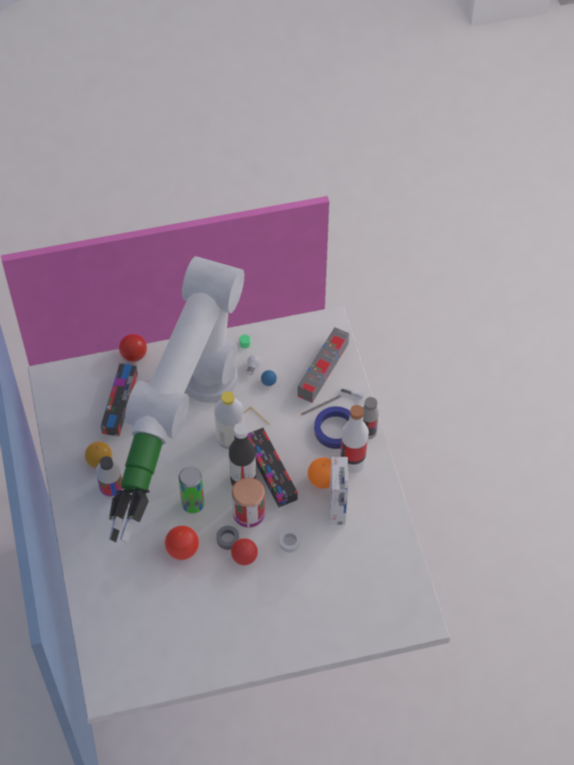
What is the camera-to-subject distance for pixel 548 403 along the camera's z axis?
459.7cm

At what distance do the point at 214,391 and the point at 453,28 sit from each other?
2543mm

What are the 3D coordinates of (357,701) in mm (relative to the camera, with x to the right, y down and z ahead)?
(196, 886, 4061)

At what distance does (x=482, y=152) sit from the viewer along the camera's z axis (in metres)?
5.170

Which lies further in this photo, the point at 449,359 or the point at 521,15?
the point at 521,15

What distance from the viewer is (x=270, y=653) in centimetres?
318.6

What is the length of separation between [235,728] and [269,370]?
3.586 feet

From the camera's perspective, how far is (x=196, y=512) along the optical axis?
3.369 m

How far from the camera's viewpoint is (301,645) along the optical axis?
3195mm

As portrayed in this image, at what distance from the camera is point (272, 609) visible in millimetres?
3242

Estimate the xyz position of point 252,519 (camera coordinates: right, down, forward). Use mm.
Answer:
(-77, 311, 3318)

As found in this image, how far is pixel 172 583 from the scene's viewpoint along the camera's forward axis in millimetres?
3275

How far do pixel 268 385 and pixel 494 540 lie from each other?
112.9cm

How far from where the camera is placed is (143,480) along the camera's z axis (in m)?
3.209

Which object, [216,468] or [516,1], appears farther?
[516,1]

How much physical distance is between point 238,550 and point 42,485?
0.883 m

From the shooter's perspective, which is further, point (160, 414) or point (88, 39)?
point (88, 39)
